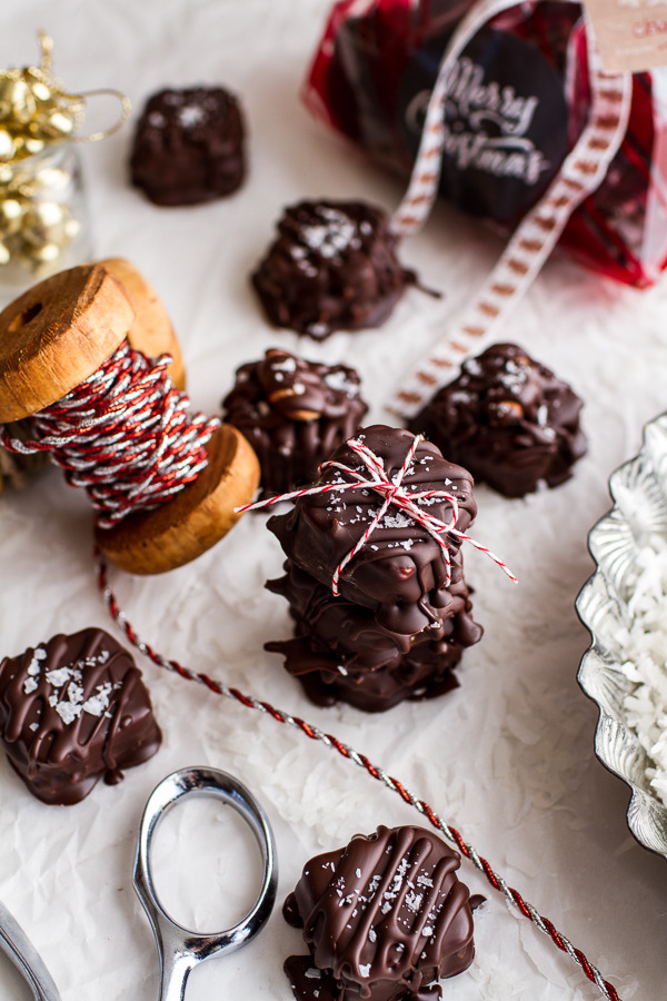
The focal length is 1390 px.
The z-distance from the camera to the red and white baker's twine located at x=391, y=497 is 26.7 cm.
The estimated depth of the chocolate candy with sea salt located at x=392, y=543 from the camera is 26.6 cm.
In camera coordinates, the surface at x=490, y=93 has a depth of 38.0 cm.
